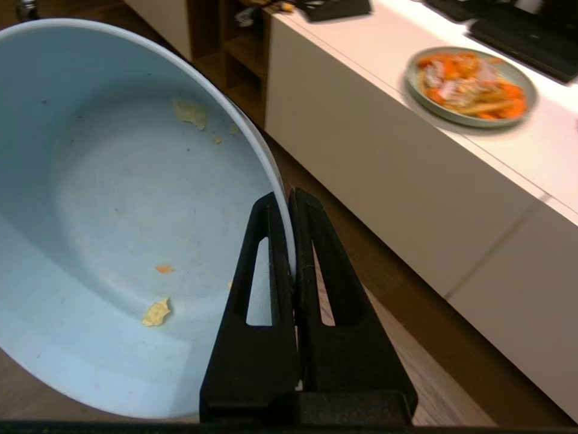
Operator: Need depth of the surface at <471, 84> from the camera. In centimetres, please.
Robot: ~59.9 cm
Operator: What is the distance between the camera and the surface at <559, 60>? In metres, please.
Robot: ~0.708 m
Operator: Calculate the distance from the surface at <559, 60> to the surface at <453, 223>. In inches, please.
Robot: ~13.4 in
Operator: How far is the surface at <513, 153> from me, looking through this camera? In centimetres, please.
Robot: ~58.3 cm
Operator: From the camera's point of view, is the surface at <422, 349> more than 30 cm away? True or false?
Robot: true
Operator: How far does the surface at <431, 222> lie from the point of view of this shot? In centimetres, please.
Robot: ~70.1 cm
